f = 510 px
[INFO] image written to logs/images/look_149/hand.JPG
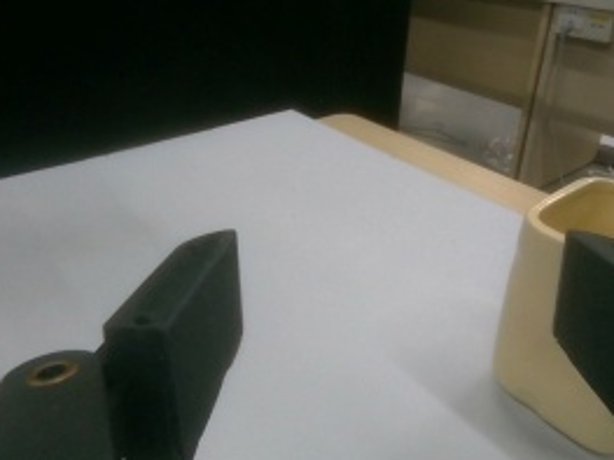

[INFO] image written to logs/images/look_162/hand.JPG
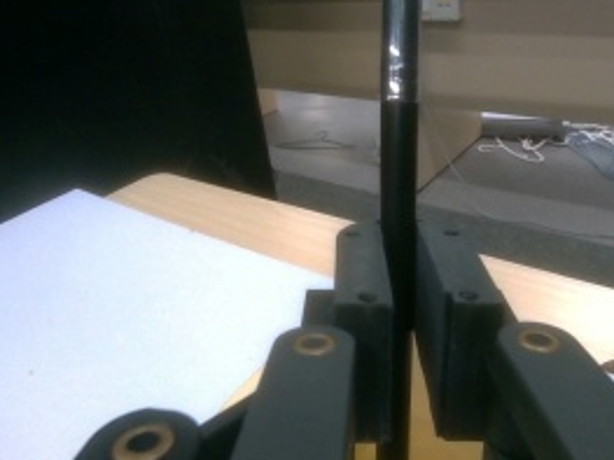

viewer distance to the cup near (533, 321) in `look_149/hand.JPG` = 24.1 centimetres.
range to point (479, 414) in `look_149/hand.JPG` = 26.9 centimetres.
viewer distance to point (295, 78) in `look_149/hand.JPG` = 139.7 centimetres.
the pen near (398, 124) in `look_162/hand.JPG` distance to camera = 9.2 centimetres.
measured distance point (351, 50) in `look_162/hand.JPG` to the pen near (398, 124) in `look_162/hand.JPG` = 154.2 centimetres.
